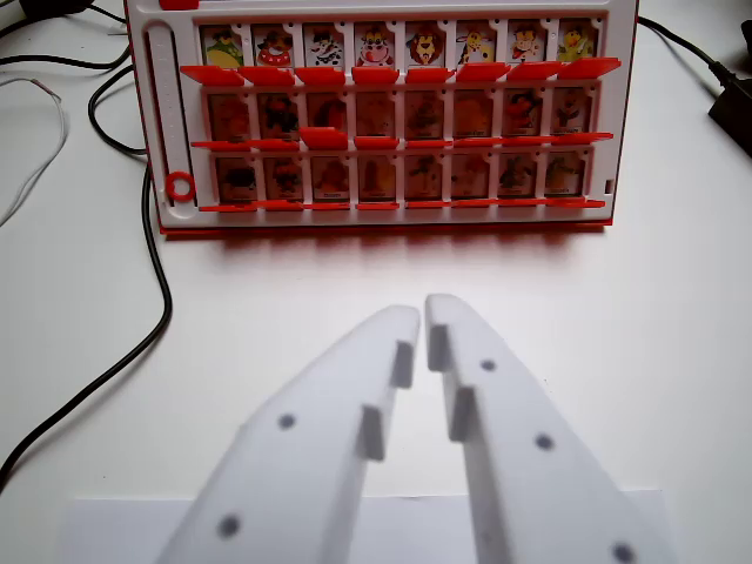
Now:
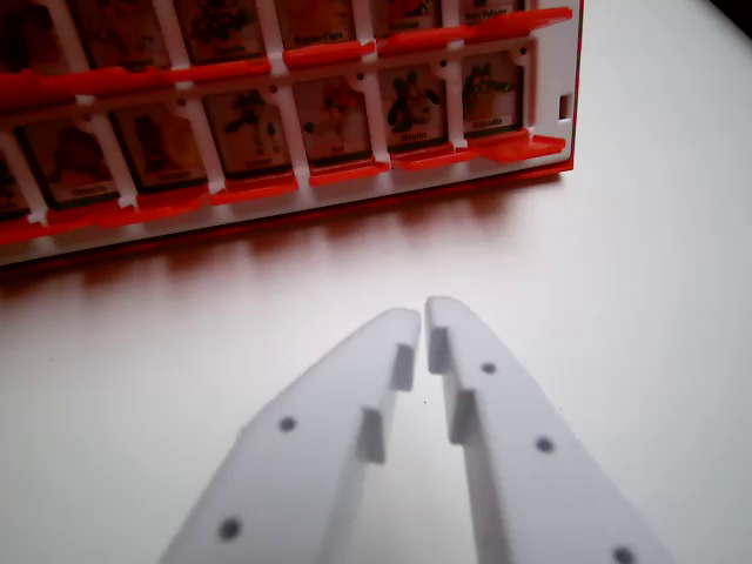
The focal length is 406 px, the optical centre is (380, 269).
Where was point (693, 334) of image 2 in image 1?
[682, 333]
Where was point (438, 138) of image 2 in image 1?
[528, 194]
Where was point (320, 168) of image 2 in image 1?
[456, 200]
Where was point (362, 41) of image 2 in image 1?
[494, 137]
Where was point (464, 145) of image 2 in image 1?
[543, 198]
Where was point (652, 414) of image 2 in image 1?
[647, 371]
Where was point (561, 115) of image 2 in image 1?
[606, 191]
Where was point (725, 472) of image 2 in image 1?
[694, 414]
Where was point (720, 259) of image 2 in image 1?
[708, 293]
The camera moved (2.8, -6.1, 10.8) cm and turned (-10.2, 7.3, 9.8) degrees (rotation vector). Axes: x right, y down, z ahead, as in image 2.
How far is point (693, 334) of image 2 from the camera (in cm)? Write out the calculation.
Match in image 1: (682, 333)
Lens distortion: small
Without the rotation = (682, 333) rotated by (10.2, -7.3, -9.8) degrees = (608, 215)
Shift in y = 215 - 334 = -119 px
Pixels from centre = 215 - 269 = -54 px
Depth = (focal length * move down - pixels from centre * move ahead) / shift = (406 * (-6.1) - (-54) * 10.8) / (-119) = (-2476.6 - (-583.2)) / (-119) = -1893.4 / (-119) = 15.9 cm
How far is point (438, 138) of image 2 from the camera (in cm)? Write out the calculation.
Match in image 1: (528, 194)
Lens distortion: small
Without the rotation = (528, 194) rotated by (10.2, -7.3, -9.8) degrees = (457, 100)
Shift in y = 100 - 138 = -38 px
Pixels from centre = 100 - 269 = -169 px
Depth = (focal length * move down - pixels from centre * move ahead) / shift = (406 * (-6.1) - (-169) * 10.8) / (-38) = (-2476.6 - (-1825.2)) / (-38) = -651.4 / (-38) = 17.1 cm
